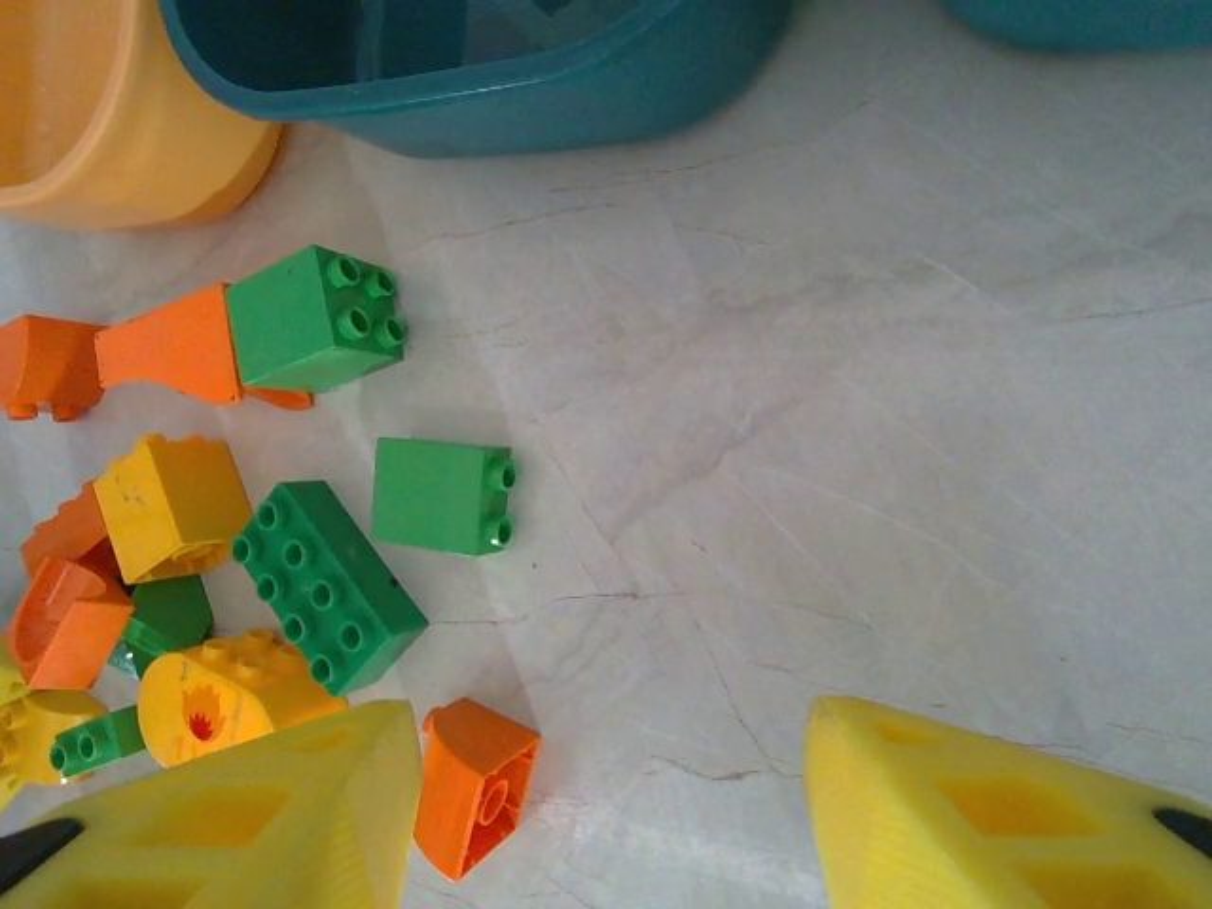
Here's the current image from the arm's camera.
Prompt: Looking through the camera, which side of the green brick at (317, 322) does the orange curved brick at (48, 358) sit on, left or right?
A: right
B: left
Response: B: left

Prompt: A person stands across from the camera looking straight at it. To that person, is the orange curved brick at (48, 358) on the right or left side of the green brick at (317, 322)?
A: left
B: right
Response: B: right

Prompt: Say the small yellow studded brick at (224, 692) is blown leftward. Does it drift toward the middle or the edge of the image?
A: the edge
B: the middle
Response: A: the edge

